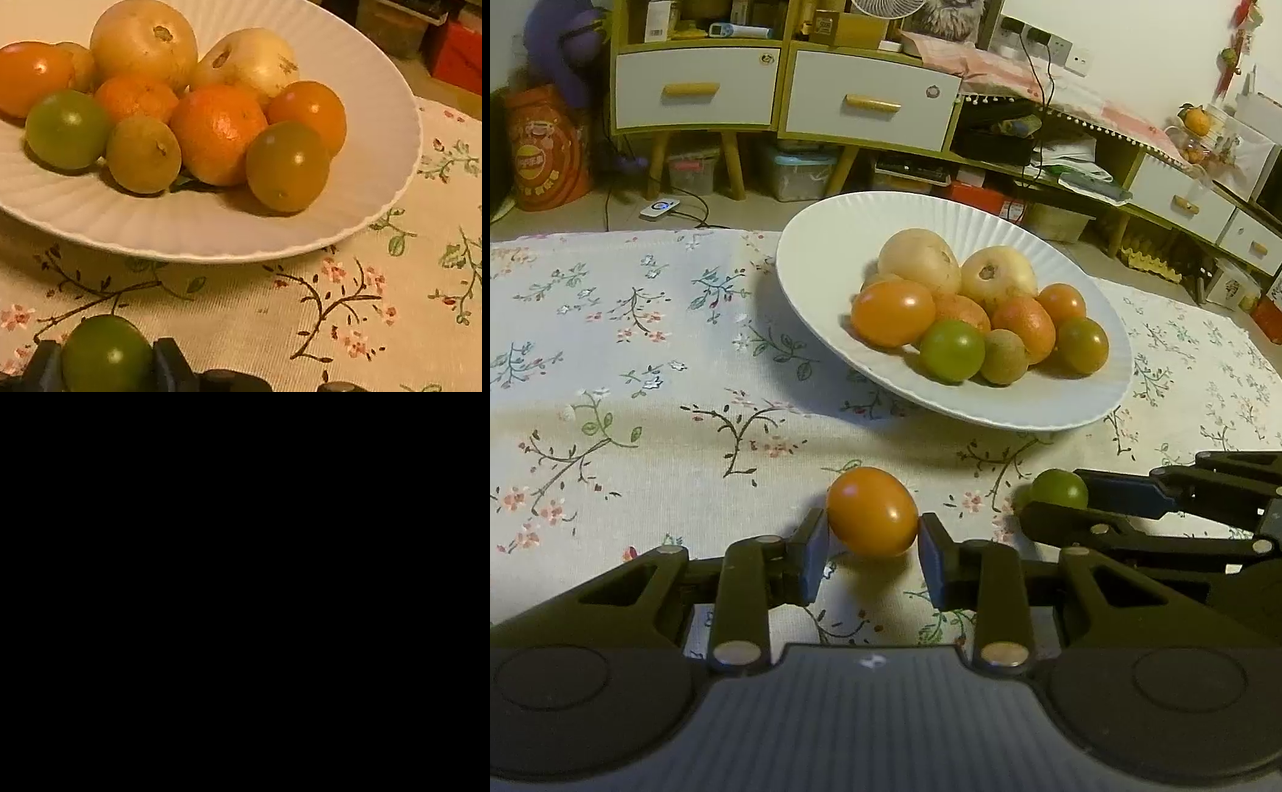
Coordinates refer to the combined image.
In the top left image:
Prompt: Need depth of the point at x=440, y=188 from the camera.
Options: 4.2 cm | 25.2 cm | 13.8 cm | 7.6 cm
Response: 25.2 cm

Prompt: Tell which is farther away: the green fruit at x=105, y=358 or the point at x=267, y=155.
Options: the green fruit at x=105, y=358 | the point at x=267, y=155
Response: the point at x=267, y=155

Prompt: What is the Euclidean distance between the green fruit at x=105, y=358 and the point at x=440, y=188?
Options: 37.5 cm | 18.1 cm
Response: 18.1 cm

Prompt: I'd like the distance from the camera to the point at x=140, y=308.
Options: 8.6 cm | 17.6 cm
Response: 17.6 cm

